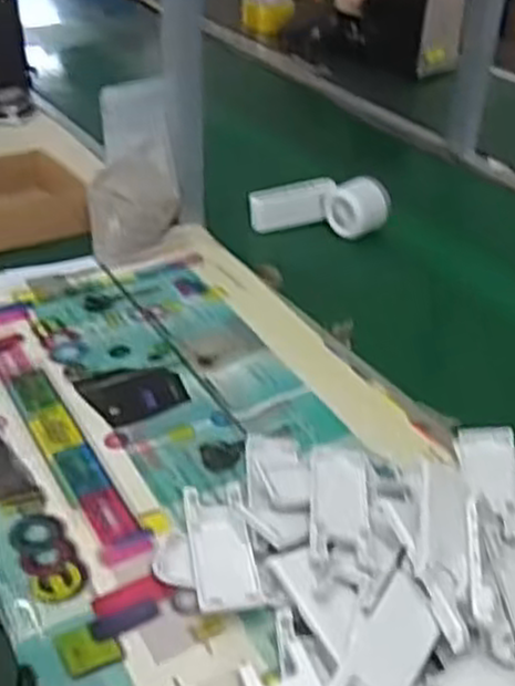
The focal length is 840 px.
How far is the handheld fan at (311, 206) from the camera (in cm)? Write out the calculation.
Opposite edges: (249, 211), (390, 207)
True size ~ 16.2 cm
Size in pixels = sqrt((390 - 249)**2 + (211 - 207)**2) = 141 px
Distance from the camera = focal length * true size / size in pixels = 840 * 16.2 / 141 = 96.5 cm
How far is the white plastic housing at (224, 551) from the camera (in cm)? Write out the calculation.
Opposite edges: (190, 488), (220, 614)
True size ~ 8.4 cm
Size in pixels = sqrt((220 - 190)**2 + (614 - 488)**2) = 130 px
Distance from the camera = focal length * true size / size in pixels = 840 * 8.4 / 130 = 54.3 cm
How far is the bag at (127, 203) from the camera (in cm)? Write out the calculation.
Opposite edges: (133, 155), (133, 260)
True size ~ 10.9 cm
Size in pixels = 260 - 155 = 105 px
Distance from the camera = focal length * true size / size in pixels = 840 * 10.9 / 105 = 87.2 cm
